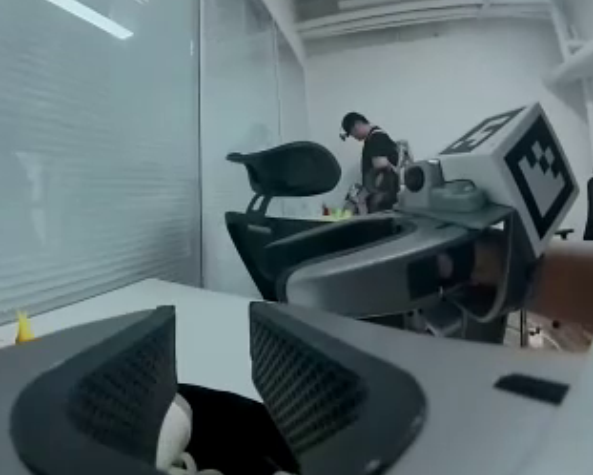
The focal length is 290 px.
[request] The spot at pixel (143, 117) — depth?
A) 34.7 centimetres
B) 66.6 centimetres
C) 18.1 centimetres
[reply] B
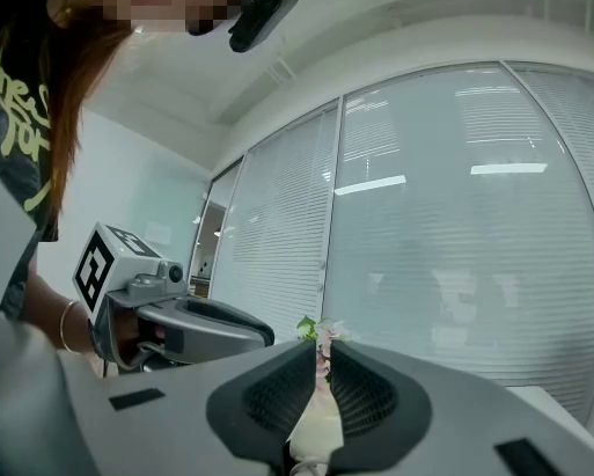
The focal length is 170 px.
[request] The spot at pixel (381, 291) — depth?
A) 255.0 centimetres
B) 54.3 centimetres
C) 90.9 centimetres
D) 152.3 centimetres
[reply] B
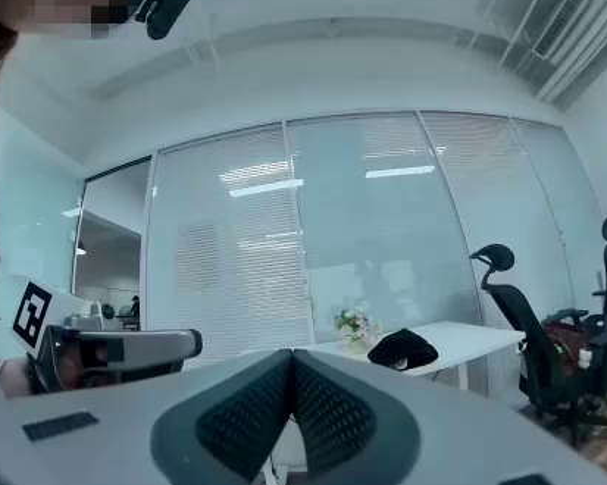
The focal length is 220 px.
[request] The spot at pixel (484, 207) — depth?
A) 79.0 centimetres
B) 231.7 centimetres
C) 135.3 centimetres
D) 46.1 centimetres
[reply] C
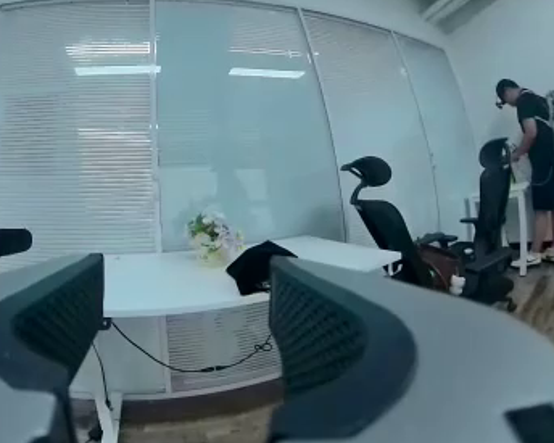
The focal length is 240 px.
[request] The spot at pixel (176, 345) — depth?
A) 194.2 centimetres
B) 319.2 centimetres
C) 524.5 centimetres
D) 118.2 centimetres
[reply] D
